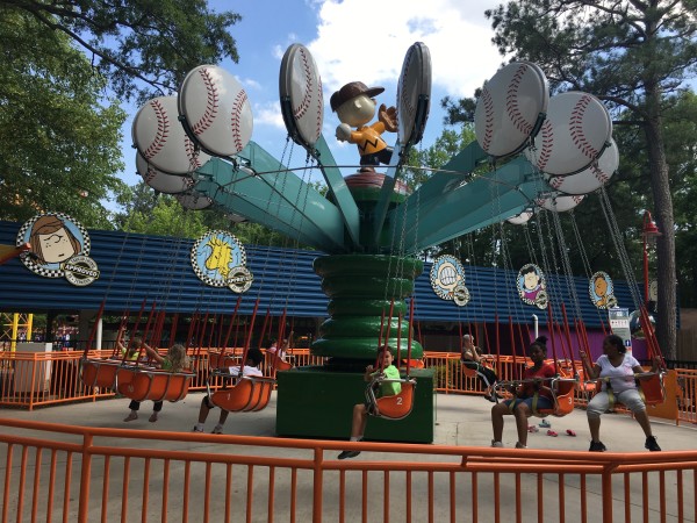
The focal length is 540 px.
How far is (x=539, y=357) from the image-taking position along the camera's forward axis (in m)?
6.18

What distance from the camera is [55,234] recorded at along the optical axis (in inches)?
448

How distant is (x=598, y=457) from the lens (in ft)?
8.91

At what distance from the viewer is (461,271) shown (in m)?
17.2

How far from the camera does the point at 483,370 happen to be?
27.8ft

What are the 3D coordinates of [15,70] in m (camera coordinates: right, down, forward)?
(-9.96, -5.72, 16.11)

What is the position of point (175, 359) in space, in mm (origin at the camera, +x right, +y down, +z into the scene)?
(-2129, 1211, 6645)

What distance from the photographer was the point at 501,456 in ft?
8.78

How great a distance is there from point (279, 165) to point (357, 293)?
179cm

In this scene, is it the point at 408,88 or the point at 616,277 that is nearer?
the point at 408,88

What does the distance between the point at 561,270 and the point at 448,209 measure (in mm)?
23278

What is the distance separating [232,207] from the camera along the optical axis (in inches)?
244

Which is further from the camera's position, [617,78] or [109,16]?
[617,78]

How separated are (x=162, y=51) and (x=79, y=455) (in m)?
8.22

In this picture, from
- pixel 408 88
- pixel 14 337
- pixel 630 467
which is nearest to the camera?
pixel 630 467

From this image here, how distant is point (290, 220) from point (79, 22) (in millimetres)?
7893

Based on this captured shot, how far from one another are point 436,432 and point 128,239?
871 cm

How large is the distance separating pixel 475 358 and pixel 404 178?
3082mm

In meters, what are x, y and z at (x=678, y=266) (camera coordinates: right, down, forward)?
(17.21, 0.27, 28.03)

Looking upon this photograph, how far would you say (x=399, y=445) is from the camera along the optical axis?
9.07 ft

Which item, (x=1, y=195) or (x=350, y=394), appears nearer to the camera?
(x=350, y=394)

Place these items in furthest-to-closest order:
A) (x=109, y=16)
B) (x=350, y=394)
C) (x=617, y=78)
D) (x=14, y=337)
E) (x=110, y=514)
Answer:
1. (x=14, y=337)
2. (x=617, y=78)
3. (x=109, y=16)
4. (x=350, y=394)
5. (x=110, y=514)

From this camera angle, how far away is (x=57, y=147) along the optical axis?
1789 cm
